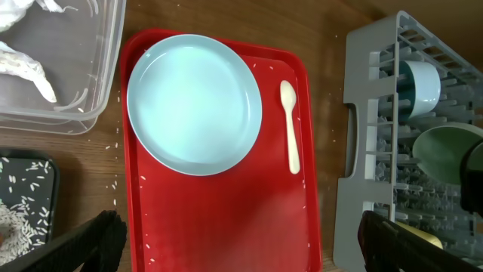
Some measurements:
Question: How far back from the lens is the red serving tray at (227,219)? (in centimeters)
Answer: 35.0 centimeters.

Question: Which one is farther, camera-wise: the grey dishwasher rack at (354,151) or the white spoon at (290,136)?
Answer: The grey dishwasher rack.

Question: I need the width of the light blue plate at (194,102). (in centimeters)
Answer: 18.3 centimeters.

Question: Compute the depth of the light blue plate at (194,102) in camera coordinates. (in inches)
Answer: 13.0 inches.

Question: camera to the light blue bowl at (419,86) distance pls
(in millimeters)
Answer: 431 millimeters.

